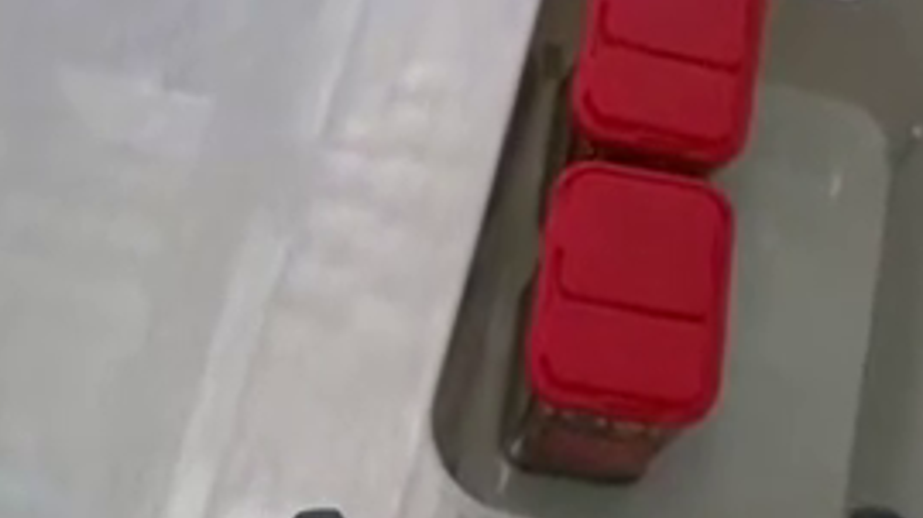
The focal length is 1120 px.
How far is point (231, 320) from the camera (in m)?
0.36
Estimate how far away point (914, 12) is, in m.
0.34
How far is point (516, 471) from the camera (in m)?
0.34
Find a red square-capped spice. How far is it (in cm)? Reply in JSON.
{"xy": [670, 53], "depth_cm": 29.3}
